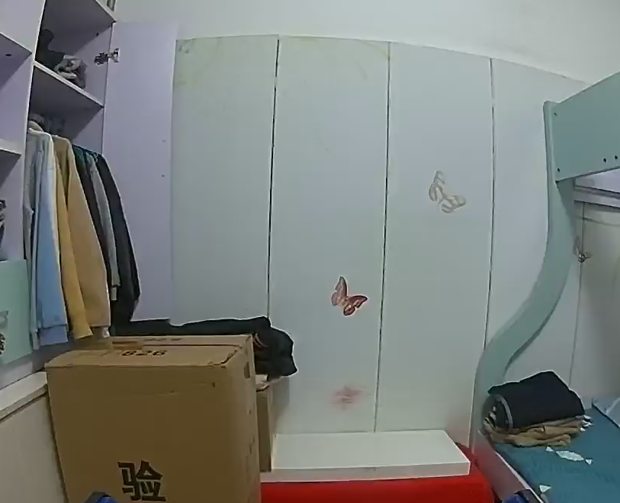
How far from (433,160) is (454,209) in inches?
7.77

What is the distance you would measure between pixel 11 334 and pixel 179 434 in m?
0.489

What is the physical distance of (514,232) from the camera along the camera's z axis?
1672 mm

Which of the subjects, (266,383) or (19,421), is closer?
(19,421)

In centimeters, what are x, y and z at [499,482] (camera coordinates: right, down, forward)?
(63.9, 74.0, 133.9)

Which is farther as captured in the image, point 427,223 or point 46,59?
point 427,223

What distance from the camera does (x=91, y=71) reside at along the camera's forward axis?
1.560 m

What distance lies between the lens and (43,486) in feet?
2.810

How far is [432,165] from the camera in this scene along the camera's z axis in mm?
1678

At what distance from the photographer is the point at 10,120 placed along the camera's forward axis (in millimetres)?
1054

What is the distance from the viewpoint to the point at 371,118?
66.06 inches

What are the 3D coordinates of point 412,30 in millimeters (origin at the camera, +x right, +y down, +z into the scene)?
(384, -890, 1692)

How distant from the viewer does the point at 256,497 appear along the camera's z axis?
3.691 feet

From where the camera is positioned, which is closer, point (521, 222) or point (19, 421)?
point (19, 421)

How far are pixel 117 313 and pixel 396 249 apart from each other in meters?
0.982

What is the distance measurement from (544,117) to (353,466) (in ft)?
4.908

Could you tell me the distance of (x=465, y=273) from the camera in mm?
1672
